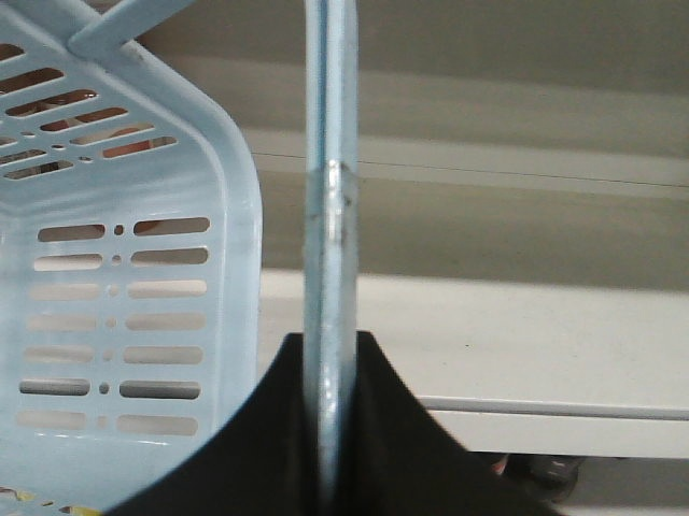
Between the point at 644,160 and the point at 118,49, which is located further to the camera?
the point at 644,160

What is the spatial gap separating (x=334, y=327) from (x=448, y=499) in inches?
1.52

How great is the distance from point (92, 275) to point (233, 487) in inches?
9.86

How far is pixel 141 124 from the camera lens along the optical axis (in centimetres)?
22.4

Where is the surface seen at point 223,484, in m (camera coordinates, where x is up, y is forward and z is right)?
(-0.030, 0.062, -0.013)

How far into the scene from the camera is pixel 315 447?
0.09 metres

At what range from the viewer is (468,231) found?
54.1 cm

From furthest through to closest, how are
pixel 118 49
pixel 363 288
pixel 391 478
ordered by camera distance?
pixel 363 288
pixel 118 49
pixel 391 478

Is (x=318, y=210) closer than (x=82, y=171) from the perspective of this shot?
Yes

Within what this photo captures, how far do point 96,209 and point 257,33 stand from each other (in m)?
0.33

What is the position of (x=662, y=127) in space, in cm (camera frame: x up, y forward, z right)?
(12.5, 63.0, 38.9)

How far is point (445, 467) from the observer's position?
0.07 metres

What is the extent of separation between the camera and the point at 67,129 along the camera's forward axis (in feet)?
0.78

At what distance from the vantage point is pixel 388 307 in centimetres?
40.7

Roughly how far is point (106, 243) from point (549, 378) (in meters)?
0.30

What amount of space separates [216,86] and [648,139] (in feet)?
1.67

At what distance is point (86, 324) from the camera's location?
27.8 centimetres

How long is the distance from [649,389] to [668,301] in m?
0.12

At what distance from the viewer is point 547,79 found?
0.57 m

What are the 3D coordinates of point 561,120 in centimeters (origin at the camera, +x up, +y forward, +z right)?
(12.8, 60.8, 26.0)

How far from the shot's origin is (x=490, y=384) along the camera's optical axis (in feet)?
1.17

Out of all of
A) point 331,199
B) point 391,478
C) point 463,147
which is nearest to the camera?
point 391,478

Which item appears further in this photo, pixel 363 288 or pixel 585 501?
pixel 585 501
